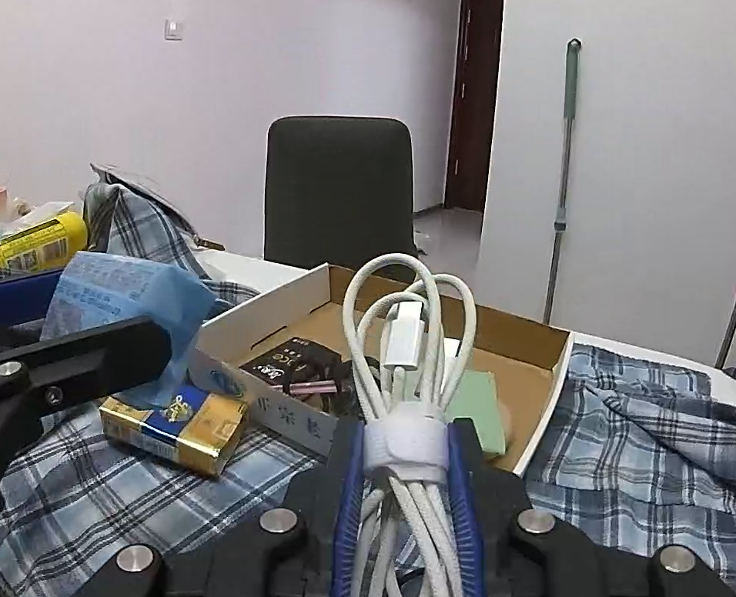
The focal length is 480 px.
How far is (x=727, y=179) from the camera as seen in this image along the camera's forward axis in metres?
1.00

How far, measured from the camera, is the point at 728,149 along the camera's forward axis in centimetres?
96.9

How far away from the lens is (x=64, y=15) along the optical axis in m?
1.18

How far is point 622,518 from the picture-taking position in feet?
0.72

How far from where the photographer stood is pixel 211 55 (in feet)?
5.96

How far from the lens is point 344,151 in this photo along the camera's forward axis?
108.7cm

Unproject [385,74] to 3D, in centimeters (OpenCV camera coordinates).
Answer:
(10.1, -154.7, 300.6)

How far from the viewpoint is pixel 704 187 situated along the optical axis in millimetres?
1043

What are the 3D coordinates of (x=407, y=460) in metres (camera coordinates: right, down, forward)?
(0.009, 0.038, 0.106)

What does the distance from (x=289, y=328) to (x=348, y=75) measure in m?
2.66

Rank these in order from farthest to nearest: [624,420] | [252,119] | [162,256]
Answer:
1. [252,119]
2. [162,256]
3. [624,420]

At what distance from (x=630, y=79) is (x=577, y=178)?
34.4 centimetres

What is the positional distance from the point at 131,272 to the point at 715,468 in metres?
0.35

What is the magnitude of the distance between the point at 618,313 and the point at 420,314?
1371 mm

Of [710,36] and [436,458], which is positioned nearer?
[436,458]

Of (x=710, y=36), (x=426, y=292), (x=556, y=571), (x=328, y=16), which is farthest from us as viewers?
(x=328, y=16)

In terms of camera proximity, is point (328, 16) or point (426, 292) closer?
point (426, 292)

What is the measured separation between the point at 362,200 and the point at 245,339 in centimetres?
83.1

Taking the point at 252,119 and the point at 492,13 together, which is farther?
the point at 492,13

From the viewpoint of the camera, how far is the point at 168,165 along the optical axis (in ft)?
5.99

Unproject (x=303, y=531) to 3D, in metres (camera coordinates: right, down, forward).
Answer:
(-0.012, 0.041, 0.077)

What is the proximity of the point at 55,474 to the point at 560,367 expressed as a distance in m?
0.34

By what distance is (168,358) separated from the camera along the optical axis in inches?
5.14
